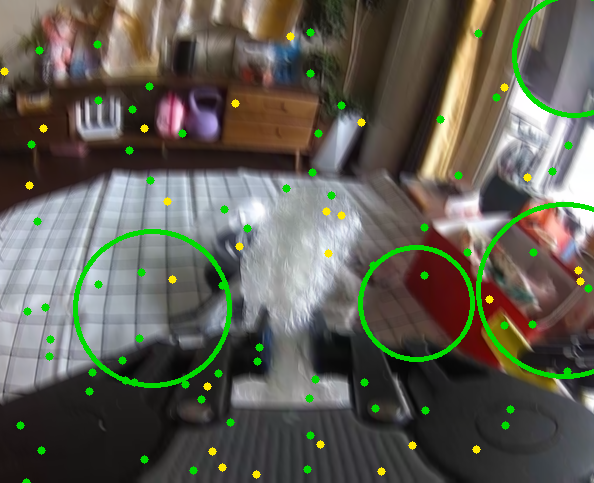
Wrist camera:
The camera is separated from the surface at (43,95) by 1189 millimeters.
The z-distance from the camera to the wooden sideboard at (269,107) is 1590 millimeters.
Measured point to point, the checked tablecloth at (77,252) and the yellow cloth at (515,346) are 518 millimeters apart.
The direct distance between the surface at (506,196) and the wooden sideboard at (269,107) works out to 1286 millimeters.
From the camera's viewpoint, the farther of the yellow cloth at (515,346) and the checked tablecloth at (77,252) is the checked tablecloth.
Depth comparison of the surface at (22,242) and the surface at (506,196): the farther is the surface at (506,196).
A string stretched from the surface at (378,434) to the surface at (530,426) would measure 33 millimeters.
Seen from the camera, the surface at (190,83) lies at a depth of 1433 millimeters.
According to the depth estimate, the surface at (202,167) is 1677 millimeters from the camera.
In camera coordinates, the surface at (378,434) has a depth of 53 millimeters.
